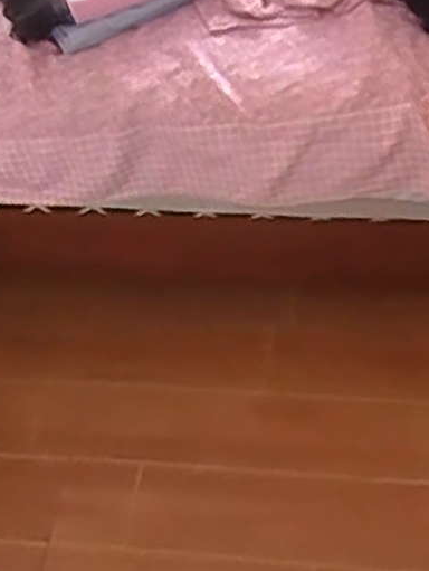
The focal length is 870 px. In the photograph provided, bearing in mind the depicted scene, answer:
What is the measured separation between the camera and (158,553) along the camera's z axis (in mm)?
1300

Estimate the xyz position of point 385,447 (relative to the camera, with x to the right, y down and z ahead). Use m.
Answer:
(0.261, 0.243, 1.342)

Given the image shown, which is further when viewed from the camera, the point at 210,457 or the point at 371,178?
the point at 210,457

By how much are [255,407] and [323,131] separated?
1.784 ft

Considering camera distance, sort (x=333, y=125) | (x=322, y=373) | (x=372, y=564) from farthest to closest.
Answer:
(x=322, y=373)
(x=372, y=564)
(x=333, y=125)

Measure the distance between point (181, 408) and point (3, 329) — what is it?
0.312 m

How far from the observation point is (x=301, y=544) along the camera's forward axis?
1294 millimetres

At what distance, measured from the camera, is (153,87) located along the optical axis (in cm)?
101.5

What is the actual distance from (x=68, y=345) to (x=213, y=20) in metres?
0.609

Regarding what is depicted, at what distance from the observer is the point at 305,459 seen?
1354mm

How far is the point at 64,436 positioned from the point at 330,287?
1.559ft

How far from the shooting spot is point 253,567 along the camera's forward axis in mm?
1284

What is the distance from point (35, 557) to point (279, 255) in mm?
564

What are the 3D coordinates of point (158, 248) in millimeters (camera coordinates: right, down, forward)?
(-89, -59, 1374)

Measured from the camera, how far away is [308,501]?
4.345 feet

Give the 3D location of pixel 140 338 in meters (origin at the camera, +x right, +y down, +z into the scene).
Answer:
(-0.118, 0.081, 1.411)

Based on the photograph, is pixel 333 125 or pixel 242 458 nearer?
pixel 333 125

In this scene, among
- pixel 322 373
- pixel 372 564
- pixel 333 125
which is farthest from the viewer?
pixel 322 373

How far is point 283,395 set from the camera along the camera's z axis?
4.577 feet

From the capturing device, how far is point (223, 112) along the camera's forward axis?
1014 millimetres

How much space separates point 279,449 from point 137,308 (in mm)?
311

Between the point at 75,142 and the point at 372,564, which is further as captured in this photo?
the point at 372,564

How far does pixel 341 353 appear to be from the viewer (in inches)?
55.44
